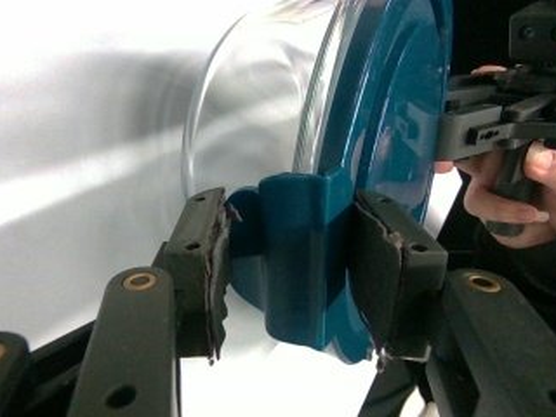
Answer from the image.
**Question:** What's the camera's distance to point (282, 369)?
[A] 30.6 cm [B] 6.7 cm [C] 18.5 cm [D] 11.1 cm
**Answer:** [C]

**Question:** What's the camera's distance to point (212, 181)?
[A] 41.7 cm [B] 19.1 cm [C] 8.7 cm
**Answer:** [B]

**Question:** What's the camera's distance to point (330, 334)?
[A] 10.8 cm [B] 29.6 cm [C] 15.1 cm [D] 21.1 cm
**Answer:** [A]

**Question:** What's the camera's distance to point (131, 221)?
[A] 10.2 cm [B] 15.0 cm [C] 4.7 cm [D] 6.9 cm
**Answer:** [B]

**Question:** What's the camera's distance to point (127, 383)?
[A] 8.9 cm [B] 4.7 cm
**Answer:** [B]

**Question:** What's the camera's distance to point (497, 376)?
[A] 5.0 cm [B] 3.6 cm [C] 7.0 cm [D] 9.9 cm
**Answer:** [A]

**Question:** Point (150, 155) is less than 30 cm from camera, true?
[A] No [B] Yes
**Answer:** [B]

